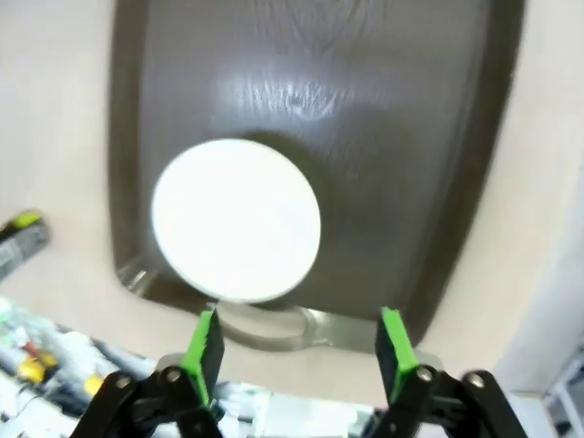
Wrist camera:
<question>Distance of point column 123, row 194 relative to point column 328, row 41, in cm?</question>
<answer>Around 20.5 cm.</answer>
<question>Give the 3D distance separating point column 546, row 393 and point column 253, row 97. (in cm)</question>
<answer>Around 222.3 cm.</answer>
<question>Identify the one closer to the camera: point column 546, row 393 or point column 435, row 34.</question>
<answer>Point column 435, row 34.</answer>
<question>Range to point column 253, row 97, in cm?</question>
<answer>Around 23.9 cm.</answer>
<question>depth from camera for point column 436, row 153
(in cm)</question>
<answer>Around 23.5 cm.</answer>
